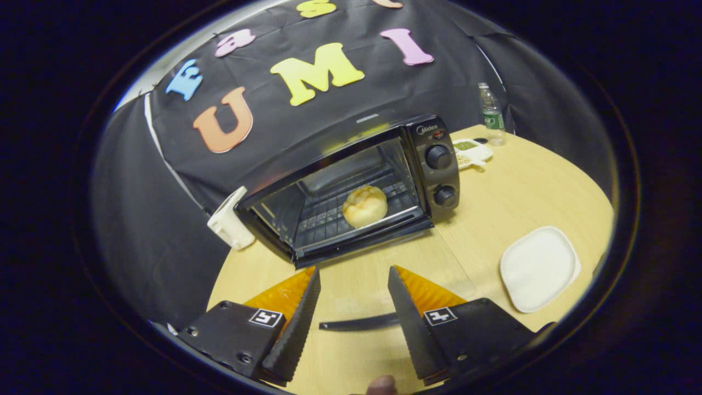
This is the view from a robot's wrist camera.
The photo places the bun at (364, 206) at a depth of 33 centimeters.
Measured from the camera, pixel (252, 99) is 57 centimeters away.
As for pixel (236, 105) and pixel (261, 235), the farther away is pixel (236, 105).
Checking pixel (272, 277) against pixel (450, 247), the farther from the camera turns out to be pixel (272, 277).
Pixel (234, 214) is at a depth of 47 centimeters.
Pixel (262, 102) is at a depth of 59 centimeters.
